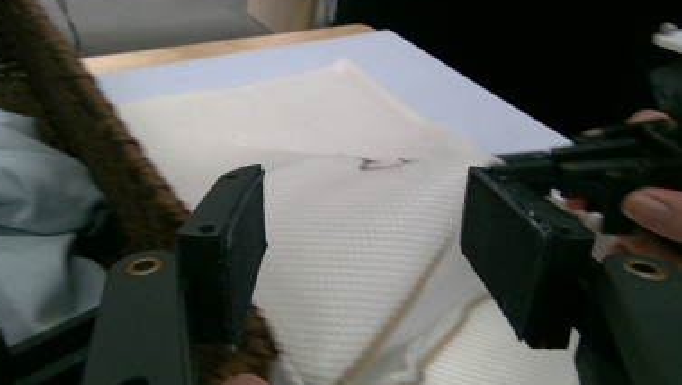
- Camera-to-spot at pixel (x=125, y=72) range (millimetres)?
= 371
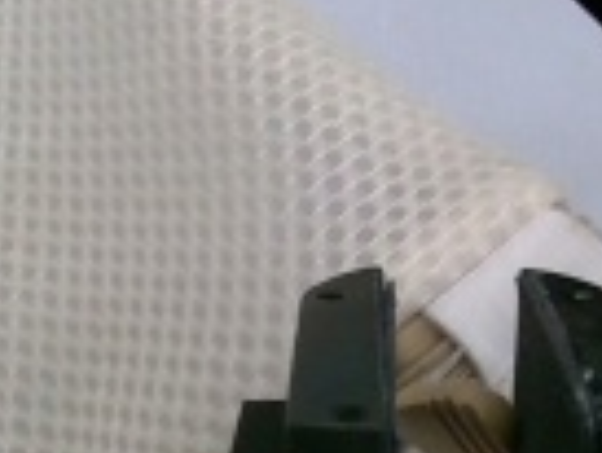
- Camera-to-spot at pixel (x=318, y=270) range (millimetres)?
= 127
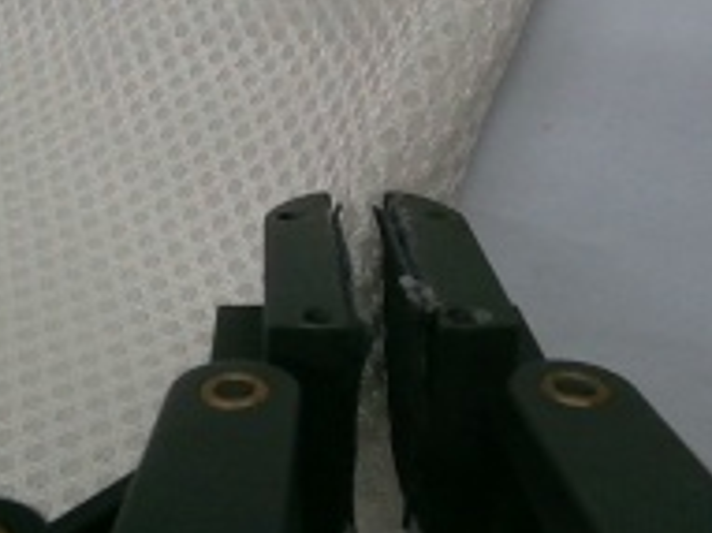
- Camera-to-spot at pixel (x=508, y=39) range (millimetres)?
= 120
